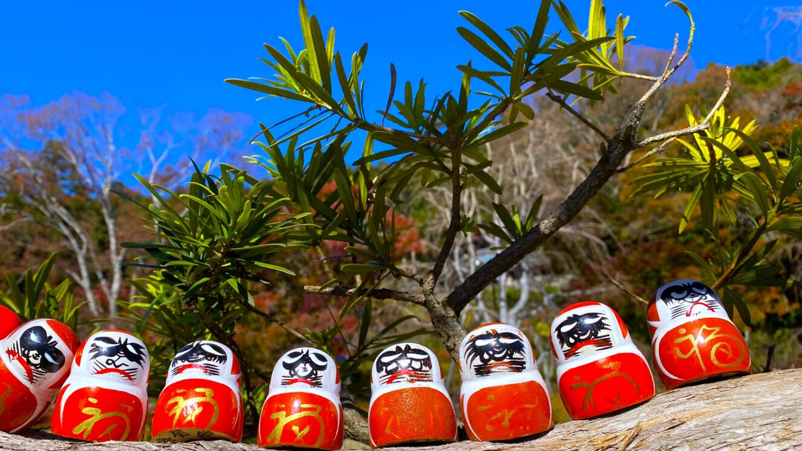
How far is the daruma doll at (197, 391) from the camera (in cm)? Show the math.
Edge pixels: (197, 340), (197, 439)
True size ≈ 4.6 cm
Apparent size = 439 − 340 = 99 px
Focal length ≈ 710 px
Depth = focal length × true size ÷ apparent size = 710 × 4.6 ÷ 99 = 33.0 cm
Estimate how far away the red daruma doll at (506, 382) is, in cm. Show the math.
Edge pixels: (504, 323), (504, 440)
True size ≈ 5.3 cm
Apparent size = 440 − 323 = 117 px
Depth = focal length × true size ÷ apparent size = 710 × 5.3 ÷ 117 = 32.2 cm
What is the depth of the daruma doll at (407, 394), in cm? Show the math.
Edge pixels: (410, 342), (410, 443)
True size ≈ 4.6 cm
Apparent size = 443 − 342 = 101 px
Depth = focal length × true size ÷ apparent size = 710 × 4.6 ÷ 101 = 32.3 cm
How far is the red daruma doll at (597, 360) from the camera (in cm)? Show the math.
Edge pixels: (579, 302), (612, 412)
True size ≈ 5.2 cm
Apparent size = √((612 − 579)² + (412 − 302)²) = 115 px
Depth = focal length × true size ÷ apparent size = 710 × 5.2 ÷ 115 = 32.1 cm
